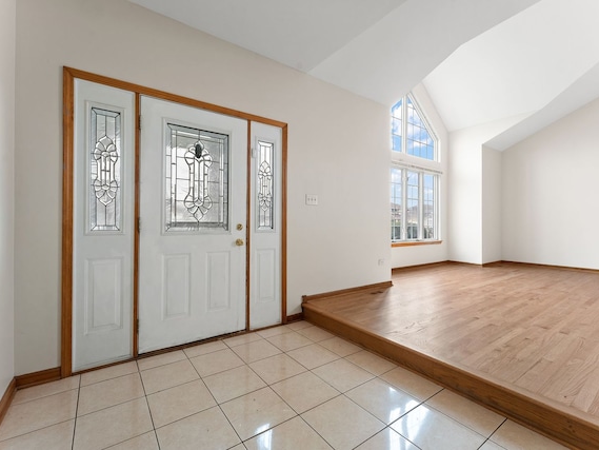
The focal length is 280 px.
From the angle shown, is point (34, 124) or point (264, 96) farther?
point (264, 96)

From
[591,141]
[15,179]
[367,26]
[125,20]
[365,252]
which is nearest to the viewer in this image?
[15,179]

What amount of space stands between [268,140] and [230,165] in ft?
1.77

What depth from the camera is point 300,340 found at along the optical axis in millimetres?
2619

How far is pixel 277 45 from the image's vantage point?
2751 millimetres

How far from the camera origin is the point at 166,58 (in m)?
2.36

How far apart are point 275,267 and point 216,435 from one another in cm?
170

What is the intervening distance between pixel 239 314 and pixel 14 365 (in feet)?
5.16

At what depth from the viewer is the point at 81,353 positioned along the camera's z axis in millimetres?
2028

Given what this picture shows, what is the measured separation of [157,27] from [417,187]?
537cm

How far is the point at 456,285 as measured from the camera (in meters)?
4.29

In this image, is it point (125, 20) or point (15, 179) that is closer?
point (15, 179)

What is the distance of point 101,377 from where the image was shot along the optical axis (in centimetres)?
198

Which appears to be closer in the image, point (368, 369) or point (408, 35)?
point (368, 369)

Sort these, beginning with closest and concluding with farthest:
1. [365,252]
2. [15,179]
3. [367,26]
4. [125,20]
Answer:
[15,179] < [125,20] < [367,26] < [365,252]

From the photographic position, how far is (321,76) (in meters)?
3.31

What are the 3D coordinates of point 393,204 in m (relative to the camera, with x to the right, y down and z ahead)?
(1.89, -0.40, 5.65)

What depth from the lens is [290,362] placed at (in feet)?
7.26

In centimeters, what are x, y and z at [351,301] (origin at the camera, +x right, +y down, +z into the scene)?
(61, 91, 333)

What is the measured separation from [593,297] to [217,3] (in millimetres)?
5339

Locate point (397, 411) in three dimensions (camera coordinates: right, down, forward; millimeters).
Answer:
(566, 1079, 1625)

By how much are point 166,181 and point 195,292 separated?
3.27 ft

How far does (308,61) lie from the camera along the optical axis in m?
3.03
